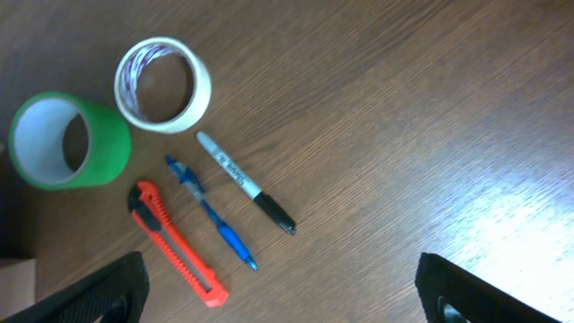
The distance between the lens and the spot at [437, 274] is 8.4 cm.
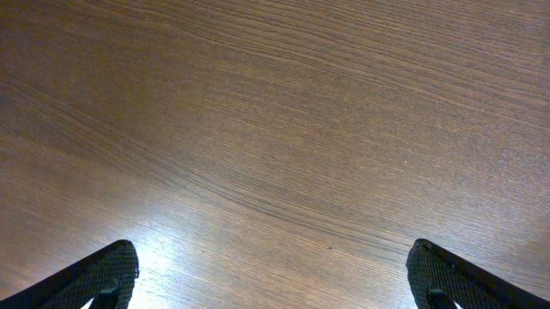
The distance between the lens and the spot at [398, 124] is 27.6 cm.
